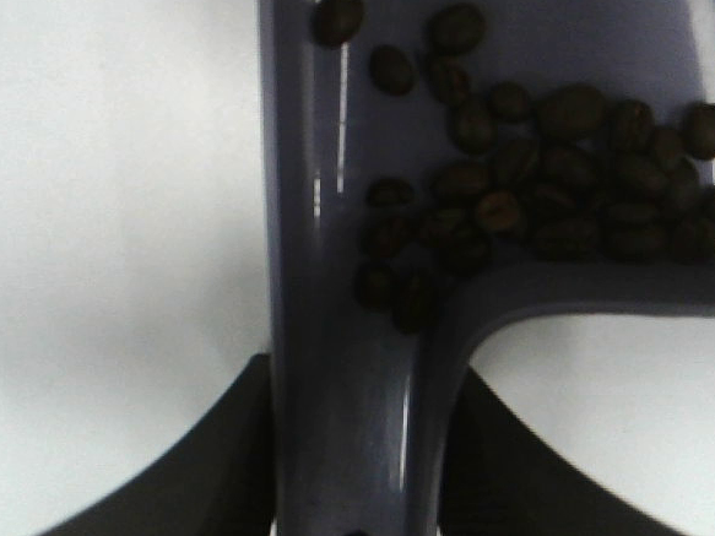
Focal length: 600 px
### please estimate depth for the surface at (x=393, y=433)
12.2 cm.

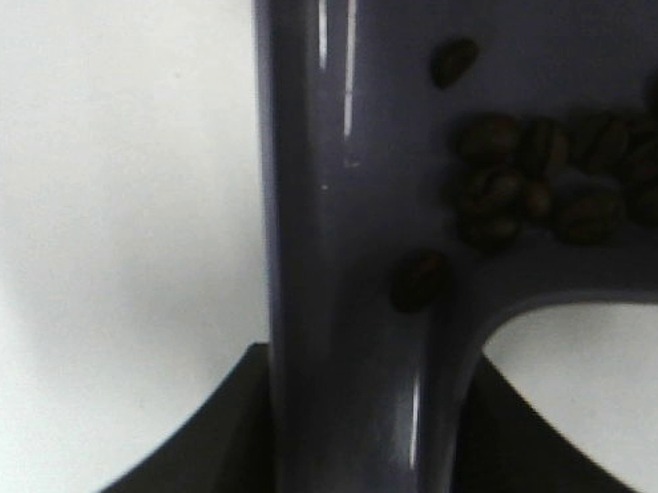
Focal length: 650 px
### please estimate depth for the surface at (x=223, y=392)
9.8 cm.

